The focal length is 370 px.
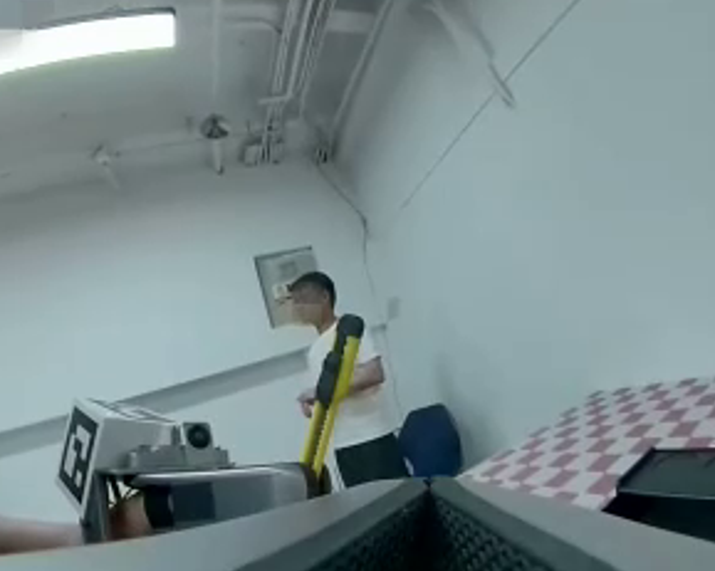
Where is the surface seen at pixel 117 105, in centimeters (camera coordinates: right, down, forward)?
(-162.8, -117.8, 223.6)

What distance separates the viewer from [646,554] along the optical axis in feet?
0.176

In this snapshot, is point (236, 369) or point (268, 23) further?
point (236, 369)

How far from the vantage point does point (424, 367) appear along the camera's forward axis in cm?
265.7

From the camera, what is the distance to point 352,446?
5.746ft

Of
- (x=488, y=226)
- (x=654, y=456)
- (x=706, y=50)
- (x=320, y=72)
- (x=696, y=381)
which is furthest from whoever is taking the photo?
(x=320, y=72)

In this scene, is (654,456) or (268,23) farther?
(268,23)

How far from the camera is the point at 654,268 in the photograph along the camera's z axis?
99.4cm

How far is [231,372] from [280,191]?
4.762 feet

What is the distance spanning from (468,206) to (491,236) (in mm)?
215

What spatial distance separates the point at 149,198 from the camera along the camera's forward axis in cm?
276.4

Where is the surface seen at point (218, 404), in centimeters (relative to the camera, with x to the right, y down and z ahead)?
(-99.4, 82.5, 258.0)

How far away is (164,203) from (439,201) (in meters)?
2.075

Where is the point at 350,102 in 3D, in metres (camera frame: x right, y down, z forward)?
(-0.086, -1.340, 2.623)

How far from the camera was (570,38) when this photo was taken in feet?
3.554

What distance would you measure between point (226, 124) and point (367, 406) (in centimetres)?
190.2

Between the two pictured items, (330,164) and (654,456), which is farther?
(330,164)

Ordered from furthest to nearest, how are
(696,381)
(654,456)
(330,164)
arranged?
(330,164) → (696,381) → (654,456)

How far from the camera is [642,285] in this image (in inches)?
41.29

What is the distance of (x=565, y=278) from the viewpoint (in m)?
1.364

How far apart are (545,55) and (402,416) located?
2.624m

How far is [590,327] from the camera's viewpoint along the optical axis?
50.71 inches

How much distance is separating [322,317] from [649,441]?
1.513 m
